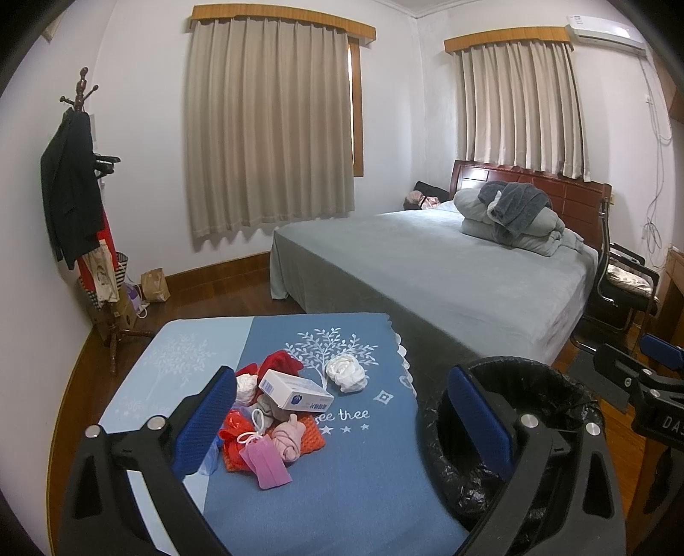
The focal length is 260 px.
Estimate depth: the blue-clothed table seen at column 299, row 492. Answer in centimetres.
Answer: It's 25.1 cm away.
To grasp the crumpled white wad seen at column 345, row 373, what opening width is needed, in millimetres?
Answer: Looks like 53 mm.
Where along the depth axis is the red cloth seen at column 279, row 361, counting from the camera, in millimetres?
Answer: 380 mm from the camera.
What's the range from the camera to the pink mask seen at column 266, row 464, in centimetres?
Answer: Somewhere near 23.8 cm.
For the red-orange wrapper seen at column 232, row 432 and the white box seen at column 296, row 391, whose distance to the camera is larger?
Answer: The white box lies farther out.
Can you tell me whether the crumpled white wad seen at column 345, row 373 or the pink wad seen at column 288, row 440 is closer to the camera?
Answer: Pretty sure it's the pink wad.
